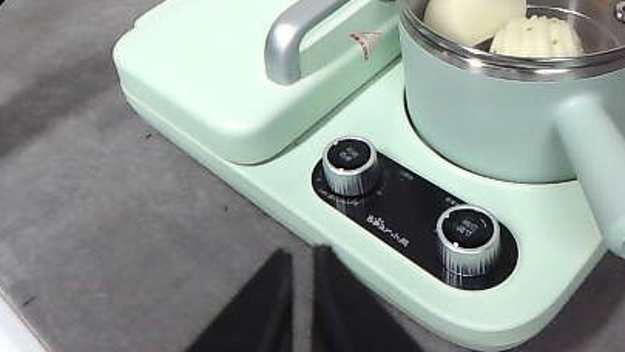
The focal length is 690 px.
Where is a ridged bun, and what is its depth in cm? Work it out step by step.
Position in the image: (534, 34)
Opposite edges: (494, 37), (577, 37)
Size in the image = 577 - 494 = 83 px
Actual size ~ 4.6 cm
Depth = focal length * actual size / size in the image = 690 * 4.6 / 83 = 38.2 cm
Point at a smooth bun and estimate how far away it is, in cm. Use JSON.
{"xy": [476, 5], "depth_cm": 42.8}
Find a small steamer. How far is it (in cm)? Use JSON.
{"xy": [517, 99], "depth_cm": 36.1}
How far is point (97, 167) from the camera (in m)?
0.55
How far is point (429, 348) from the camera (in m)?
0.40
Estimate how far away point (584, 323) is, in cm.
39.5
